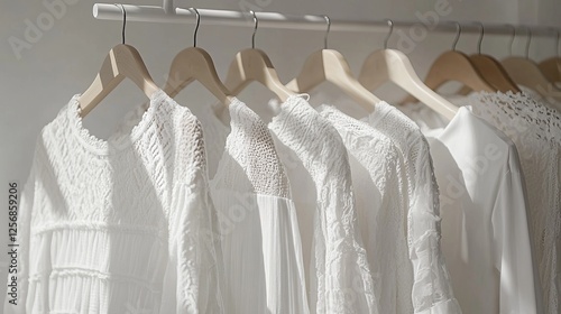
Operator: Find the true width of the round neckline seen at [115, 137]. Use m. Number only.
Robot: 0.16
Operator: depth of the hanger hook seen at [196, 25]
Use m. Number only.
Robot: 2.81
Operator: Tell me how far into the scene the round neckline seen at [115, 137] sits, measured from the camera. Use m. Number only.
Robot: 2.89
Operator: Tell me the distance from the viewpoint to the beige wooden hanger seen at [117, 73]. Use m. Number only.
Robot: 2.73
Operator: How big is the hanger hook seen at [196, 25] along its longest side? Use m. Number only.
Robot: 0.08
